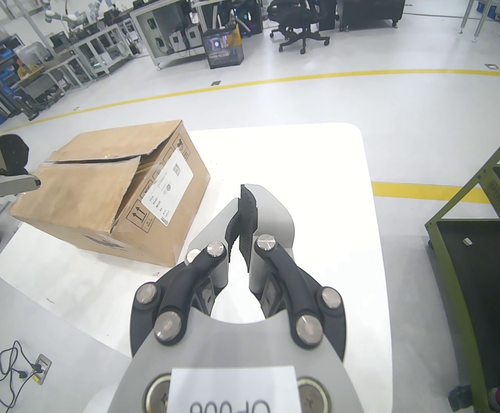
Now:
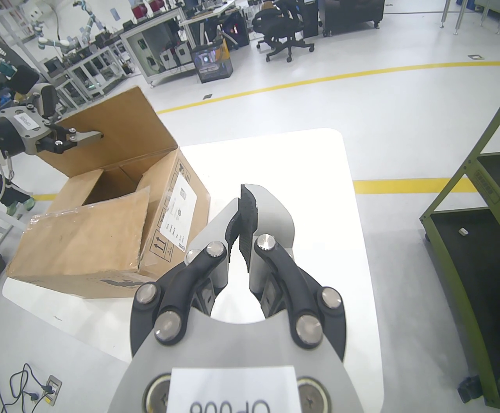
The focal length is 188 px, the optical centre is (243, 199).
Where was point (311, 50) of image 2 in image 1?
[326, 43]
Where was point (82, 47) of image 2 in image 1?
[89, 23]
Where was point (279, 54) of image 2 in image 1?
[292, 45]
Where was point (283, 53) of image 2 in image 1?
[296, 44]
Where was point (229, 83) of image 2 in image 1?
[239, 70]
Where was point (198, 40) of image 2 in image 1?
[210, 23]
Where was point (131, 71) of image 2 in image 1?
[138, 51]
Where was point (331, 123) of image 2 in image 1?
[341, 120]
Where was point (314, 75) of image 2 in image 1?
[327, 69]
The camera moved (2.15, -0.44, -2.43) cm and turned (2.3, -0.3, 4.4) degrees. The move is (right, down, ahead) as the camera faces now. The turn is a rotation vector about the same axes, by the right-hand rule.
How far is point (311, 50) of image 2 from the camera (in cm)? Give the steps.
In image 1: (326, 43)
Lens distortion: too large to triangulate
Depth ≈ 240.2 cm
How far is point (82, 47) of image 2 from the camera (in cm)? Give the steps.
In image 1: (89, 23)
Lens distortion: too large to triangulate
Depth ≈ 366.2 cm
